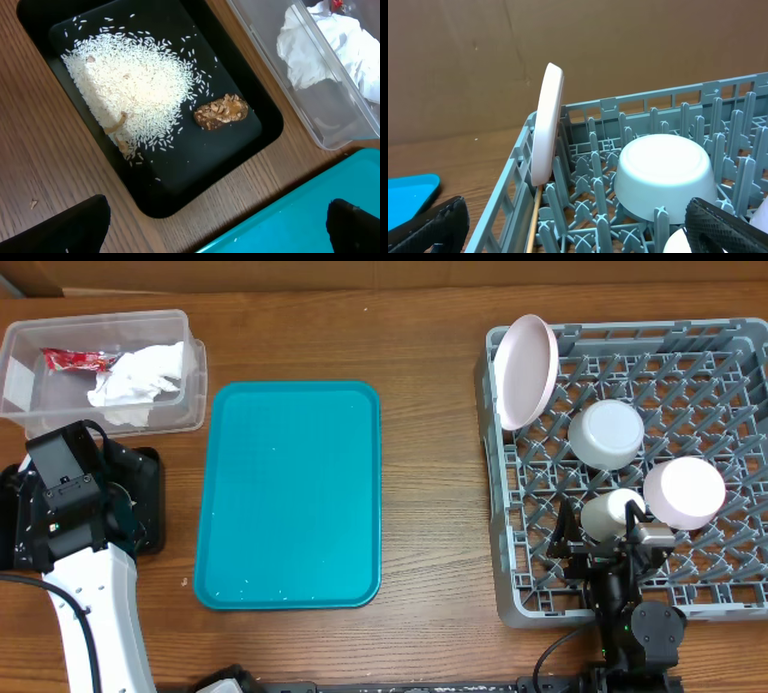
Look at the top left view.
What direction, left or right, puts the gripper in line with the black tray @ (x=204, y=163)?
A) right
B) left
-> B)
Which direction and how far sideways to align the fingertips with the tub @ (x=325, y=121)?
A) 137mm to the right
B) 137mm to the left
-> A)
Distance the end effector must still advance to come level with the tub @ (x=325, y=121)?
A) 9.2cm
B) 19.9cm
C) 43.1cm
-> B)
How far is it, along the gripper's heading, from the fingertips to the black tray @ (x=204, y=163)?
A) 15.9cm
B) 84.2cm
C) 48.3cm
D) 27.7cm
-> A)
